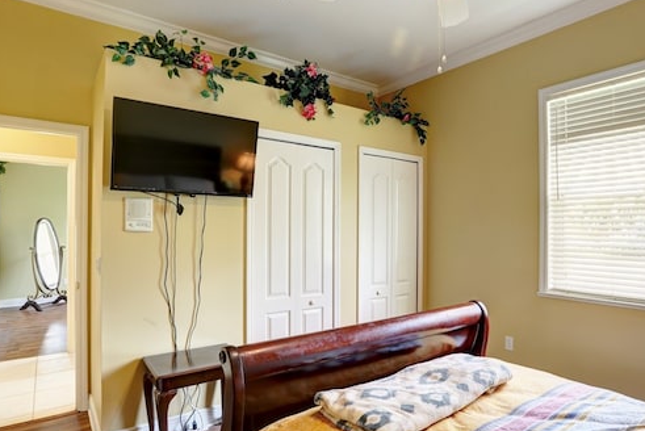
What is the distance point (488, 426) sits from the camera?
136 cm

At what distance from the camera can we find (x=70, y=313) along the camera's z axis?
14.3 feet

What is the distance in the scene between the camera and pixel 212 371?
2435 mm

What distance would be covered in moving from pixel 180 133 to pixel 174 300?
1099 mm

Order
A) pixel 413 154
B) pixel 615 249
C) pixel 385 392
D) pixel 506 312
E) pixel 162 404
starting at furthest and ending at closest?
pixel 413 154 > pixel 506 312 > pixel 615 249 > pixel 162 404 > pixel 385 392

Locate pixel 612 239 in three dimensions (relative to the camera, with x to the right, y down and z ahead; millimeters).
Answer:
(2022, 169, 2690)

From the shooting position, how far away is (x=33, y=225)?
285 inches

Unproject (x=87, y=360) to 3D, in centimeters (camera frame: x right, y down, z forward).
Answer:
(-176, 109, 309)

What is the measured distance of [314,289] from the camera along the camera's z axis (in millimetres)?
3331

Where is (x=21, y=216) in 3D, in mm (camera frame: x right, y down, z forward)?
(-5131, 16, 7159)

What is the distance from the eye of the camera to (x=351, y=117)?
11.7 ft

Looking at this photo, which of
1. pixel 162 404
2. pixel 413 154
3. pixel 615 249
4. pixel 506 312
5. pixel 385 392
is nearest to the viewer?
pixel 385 392

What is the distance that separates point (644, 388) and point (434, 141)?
8.46ft

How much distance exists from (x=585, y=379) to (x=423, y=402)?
211 centimetres

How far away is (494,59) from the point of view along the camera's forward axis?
11.2 feet

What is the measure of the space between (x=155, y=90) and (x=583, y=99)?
2998 millimetres

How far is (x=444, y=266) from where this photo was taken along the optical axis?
3.83 meters

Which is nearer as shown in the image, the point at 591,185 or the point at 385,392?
the point at 385,392

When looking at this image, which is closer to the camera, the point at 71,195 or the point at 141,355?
the point at 141,355

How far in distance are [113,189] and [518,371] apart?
2449 mm

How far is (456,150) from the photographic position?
374 cm

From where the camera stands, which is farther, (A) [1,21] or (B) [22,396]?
(B) [22,396]

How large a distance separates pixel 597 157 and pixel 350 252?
2.02 metres
